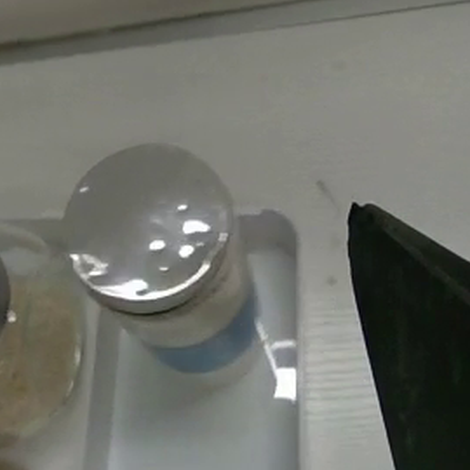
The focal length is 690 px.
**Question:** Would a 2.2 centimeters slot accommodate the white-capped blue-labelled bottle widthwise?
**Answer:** no

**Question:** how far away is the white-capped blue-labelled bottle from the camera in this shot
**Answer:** about 22.0 centimeters

